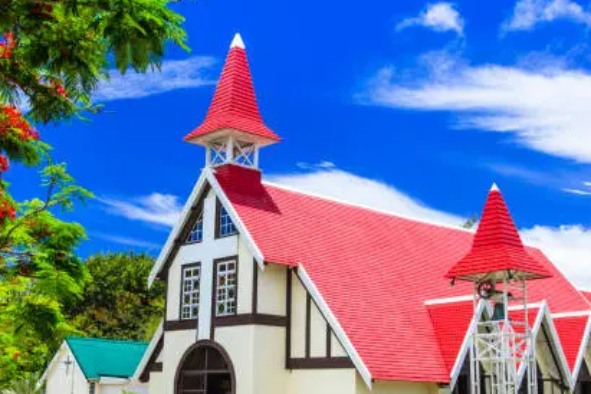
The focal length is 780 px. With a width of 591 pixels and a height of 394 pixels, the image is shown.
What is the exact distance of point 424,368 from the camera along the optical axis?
77.6 ft

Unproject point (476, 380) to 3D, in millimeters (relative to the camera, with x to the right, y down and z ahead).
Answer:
(5094, 5158, 21852)

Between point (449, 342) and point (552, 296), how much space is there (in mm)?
10341

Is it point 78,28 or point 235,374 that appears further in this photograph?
point 235,374

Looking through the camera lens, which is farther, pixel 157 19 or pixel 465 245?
pixel 465 245

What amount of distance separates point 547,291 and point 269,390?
15245 millimetres

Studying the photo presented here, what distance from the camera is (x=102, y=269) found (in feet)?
210

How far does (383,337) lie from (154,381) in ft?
31.3

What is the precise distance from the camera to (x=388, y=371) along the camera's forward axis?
73.4 ft

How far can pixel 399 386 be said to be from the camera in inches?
929

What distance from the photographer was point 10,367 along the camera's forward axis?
127ft

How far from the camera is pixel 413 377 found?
22894 mm

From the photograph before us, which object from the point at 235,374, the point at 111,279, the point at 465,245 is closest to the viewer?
the point at 235,374

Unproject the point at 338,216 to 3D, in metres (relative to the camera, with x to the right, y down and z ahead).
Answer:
(1.62, 0.73, 29.25)

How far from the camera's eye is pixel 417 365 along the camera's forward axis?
2353 cm

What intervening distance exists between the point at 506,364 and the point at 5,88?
17720mm

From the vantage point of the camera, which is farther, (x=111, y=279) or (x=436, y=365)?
(x=111, y=279)

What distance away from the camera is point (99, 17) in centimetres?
824

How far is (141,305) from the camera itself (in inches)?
2558

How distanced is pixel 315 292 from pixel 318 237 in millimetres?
3375

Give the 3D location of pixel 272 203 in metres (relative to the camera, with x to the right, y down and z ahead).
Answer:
(-0.80, 0.23, 27.13)

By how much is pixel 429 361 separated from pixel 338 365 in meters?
3.10

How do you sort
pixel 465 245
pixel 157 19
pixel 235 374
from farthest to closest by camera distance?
pixel 465 245 → pixel 235 374 → pixel 157 19
